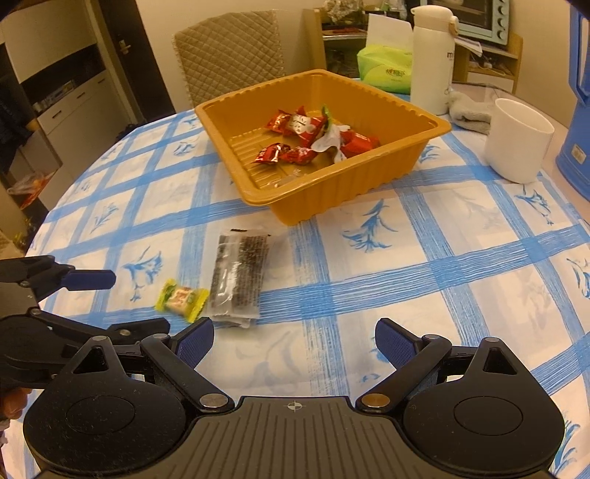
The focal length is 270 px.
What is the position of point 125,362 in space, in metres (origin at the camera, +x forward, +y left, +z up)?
(0.075, 0.057, -0.036)

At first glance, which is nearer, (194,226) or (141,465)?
(141,465)

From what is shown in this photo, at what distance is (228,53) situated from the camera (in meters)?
0.891

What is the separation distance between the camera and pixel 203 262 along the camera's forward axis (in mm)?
252

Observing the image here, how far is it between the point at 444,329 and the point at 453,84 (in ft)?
1.975

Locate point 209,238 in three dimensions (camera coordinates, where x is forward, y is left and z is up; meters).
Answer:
(0.269, 0.086, 0.016)

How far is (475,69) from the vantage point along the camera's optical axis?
29.92 inches

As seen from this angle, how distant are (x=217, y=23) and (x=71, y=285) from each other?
114.0 centimetres

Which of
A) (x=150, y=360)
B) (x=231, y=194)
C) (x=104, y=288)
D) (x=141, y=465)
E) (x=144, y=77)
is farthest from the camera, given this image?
(x=144, y=77)

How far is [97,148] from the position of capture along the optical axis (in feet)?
6.650

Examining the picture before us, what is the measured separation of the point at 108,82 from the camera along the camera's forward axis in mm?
2025

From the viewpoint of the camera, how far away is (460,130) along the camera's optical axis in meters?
0.336

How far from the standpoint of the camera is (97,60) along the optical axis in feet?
5.926

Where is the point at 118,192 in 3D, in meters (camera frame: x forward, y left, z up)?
(0.369, 0.284, 0.100)

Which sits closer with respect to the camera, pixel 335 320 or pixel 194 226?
pixel 335 320

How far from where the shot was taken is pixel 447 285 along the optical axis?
199 millimetres

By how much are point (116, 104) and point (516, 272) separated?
3.411 metres

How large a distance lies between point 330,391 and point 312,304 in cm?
6.8

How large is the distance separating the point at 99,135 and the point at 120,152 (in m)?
2.392

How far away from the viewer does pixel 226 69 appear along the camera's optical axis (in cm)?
94.2

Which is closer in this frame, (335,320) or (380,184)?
(335,320)

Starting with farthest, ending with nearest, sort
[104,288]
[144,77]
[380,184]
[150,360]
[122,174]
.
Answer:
[144,77] > [122,174] > [380,184] > [104,288] > [150,360]

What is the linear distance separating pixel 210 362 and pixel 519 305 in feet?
0.842
